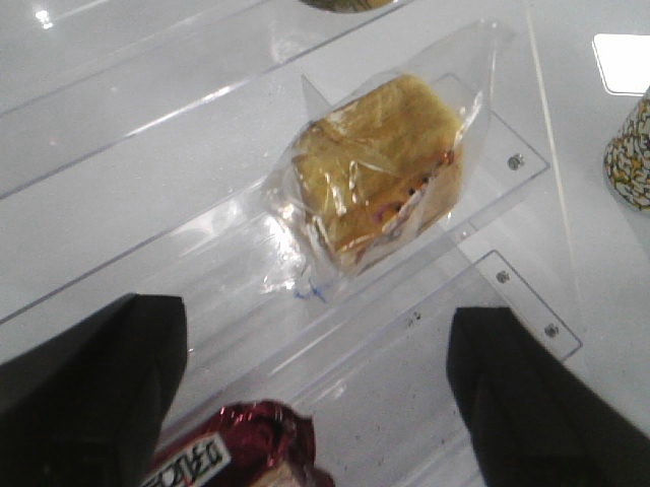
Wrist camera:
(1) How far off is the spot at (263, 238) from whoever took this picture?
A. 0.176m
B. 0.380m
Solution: B.
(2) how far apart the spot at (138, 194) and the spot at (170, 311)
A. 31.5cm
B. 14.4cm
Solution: A.
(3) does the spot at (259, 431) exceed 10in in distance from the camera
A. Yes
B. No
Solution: B.
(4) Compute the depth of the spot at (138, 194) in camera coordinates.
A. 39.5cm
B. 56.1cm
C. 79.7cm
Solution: A.
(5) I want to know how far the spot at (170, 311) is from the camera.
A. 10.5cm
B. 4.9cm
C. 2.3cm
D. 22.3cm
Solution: A.
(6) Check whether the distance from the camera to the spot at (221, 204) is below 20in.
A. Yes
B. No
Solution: A.
